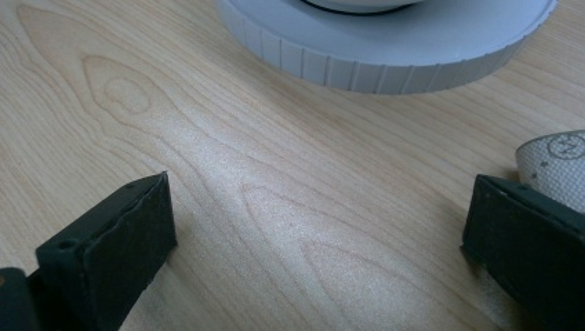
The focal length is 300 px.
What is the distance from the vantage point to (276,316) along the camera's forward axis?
8.5 centimetres

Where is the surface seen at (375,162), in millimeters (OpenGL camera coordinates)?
(30, 1, -107)

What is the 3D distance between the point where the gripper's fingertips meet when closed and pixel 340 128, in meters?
0.022

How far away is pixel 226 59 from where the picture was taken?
5.14 inches

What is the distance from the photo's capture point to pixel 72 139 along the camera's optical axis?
11.3 centimetres

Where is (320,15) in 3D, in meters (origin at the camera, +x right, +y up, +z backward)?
(0.012, 0.062, -0.123)

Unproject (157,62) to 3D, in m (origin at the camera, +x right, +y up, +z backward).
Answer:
(-0.058, 0.045, -0.130)

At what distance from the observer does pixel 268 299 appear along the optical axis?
0.087m

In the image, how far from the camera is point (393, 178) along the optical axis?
105 mm

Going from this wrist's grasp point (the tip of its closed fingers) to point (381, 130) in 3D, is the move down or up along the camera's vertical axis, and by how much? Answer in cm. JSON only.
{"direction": "up", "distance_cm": 2.0}

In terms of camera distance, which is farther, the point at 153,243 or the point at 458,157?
the point at 458,157

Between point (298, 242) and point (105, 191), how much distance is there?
2.71 inches

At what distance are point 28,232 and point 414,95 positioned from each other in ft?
0.479

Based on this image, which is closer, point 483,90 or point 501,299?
point 501,299

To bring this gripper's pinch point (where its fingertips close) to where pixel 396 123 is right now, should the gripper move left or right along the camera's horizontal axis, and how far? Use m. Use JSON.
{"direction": "right", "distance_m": 0.031}

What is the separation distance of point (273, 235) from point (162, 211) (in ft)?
0.118

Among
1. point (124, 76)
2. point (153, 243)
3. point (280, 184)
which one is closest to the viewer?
point (153, 243)

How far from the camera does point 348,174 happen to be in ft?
0.346

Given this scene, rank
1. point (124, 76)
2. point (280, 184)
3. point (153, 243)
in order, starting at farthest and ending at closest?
1. point (124, 76)
2. point (280, 184)
3. point (153, 243)

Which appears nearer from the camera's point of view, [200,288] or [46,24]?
[200,288]

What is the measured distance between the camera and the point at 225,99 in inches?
4.75

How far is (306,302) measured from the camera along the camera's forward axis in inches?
3.41

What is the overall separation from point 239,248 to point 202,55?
87 millimetres

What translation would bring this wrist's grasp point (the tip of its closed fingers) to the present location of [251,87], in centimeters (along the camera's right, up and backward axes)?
(-2.5, 3.8, -1.1)

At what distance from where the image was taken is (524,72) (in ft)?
0.415

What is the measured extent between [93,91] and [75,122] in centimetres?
1.5

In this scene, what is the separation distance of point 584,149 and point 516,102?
0.043m
